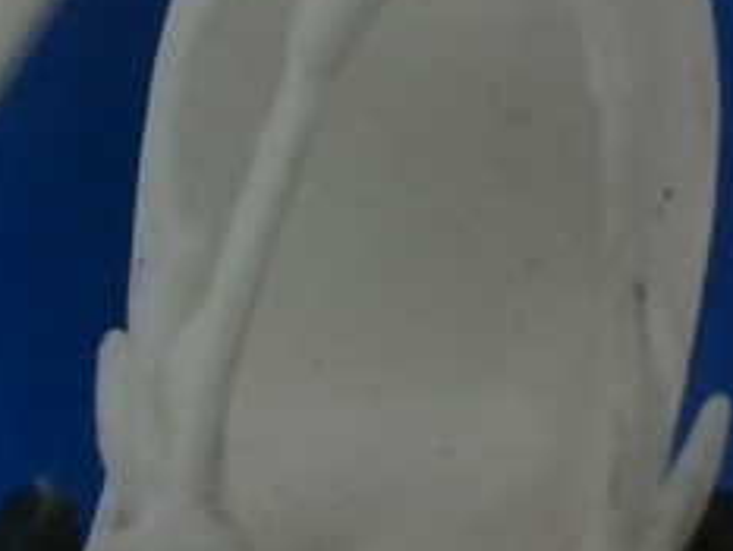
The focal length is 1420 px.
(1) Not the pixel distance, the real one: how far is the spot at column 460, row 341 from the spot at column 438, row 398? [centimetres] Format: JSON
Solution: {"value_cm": 0.5}
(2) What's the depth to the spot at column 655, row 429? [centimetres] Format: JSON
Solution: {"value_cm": 15.5}
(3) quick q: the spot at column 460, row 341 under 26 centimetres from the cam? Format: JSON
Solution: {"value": true}
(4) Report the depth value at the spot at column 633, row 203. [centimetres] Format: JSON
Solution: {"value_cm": 14.6}
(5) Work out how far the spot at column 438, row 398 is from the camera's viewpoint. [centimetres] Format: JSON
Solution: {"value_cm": 10.7}
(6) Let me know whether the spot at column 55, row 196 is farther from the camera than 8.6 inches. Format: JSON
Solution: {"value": false}
